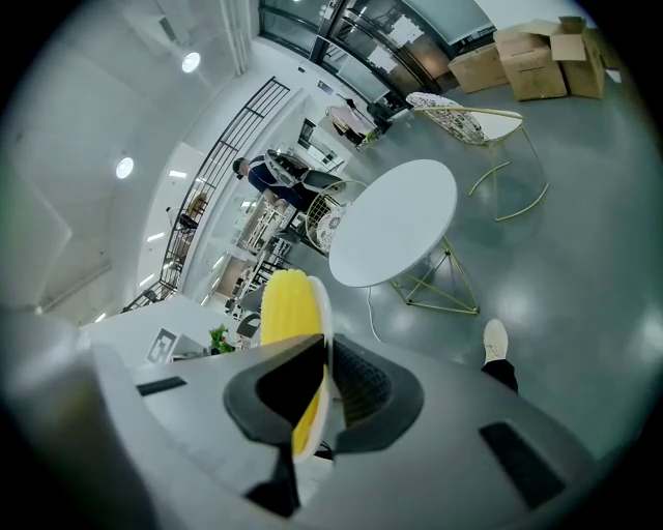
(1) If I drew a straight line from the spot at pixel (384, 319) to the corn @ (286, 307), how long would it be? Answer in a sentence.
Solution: It comes to 102.2cm.
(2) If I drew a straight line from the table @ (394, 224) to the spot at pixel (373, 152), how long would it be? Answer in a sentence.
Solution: It comes to 363.1cm.
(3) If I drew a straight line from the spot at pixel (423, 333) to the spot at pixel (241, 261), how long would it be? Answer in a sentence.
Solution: It comes to 529.0cm.
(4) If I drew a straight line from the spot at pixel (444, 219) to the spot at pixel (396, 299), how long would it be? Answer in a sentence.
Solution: It comes to 83.5cm.
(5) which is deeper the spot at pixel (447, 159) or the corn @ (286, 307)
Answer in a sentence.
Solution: The spot at pixel (447, 159) sits farther back.
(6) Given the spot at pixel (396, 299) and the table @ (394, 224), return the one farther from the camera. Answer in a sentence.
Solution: The spot at pixel (396, 299) is more distant.
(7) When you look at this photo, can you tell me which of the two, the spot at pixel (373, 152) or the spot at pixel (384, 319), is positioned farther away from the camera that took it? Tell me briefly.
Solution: The spot at pixel (373, 152), I'd say.
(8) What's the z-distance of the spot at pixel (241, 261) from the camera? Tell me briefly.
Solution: 476.4cm, roughly.
